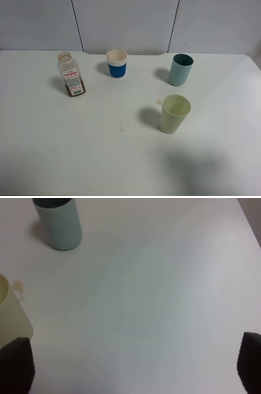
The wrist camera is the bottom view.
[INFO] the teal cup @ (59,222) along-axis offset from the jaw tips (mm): 325
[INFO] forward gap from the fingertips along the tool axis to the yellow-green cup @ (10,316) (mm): 162
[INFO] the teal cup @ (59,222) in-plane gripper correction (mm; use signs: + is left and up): [119, 32]
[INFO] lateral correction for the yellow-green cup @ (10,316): left
